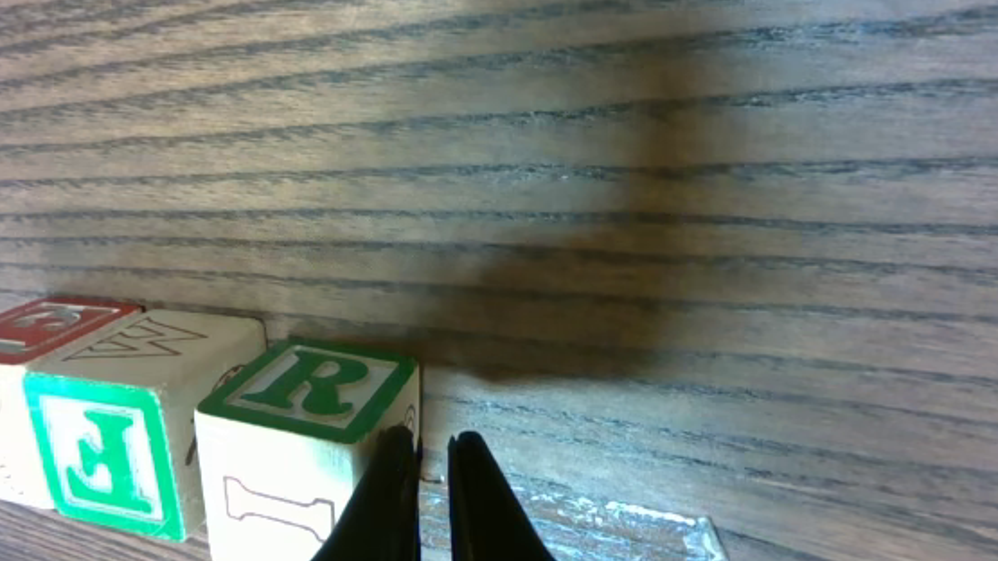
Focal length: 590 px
Q: How far must the jaws travel forward to reach the level of the cube at (115, 394)?
A: 0.5 cm
Q: sideways and vertical correction to aim the gripper at the cube at (115, 394)?
A: left 5.6 cm; up 0.8 cm
